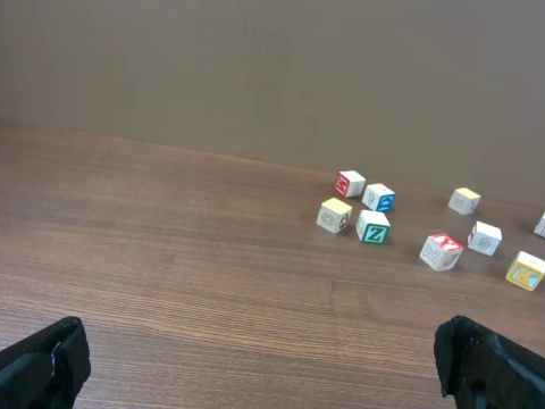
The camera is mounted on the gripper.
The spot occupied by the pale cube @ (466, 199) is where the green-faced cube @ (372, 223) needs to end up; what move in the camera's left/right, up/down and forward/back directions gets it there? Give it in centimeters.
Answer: 17.8 centimeters to the right, 3.1 centimeters up and 11.8 centimeters forward
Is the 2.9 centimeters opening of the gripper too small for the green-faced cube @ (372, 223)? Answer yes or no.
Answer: Yes
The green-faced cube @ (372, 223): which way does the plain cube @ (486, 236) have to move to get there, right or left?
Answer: Left
